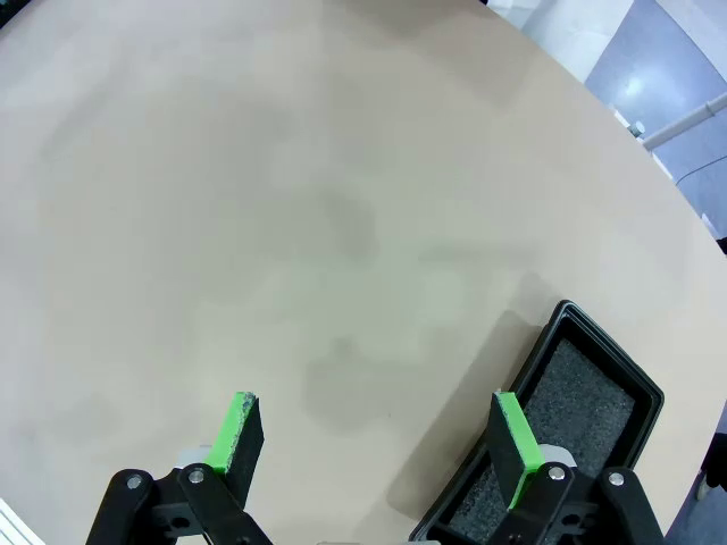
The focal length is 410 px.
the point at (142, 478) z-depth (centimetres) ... 8.0
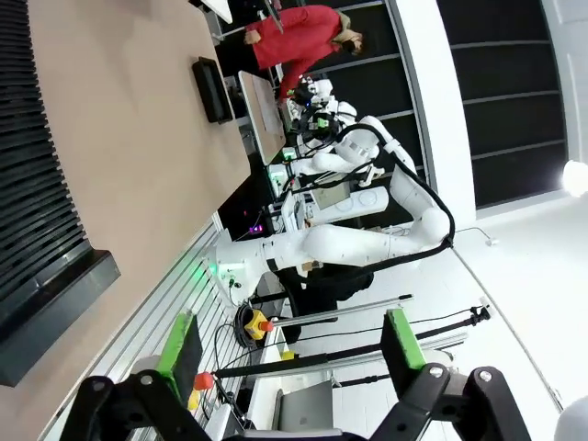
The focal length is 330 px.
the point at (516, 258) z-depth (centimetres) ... 366.2
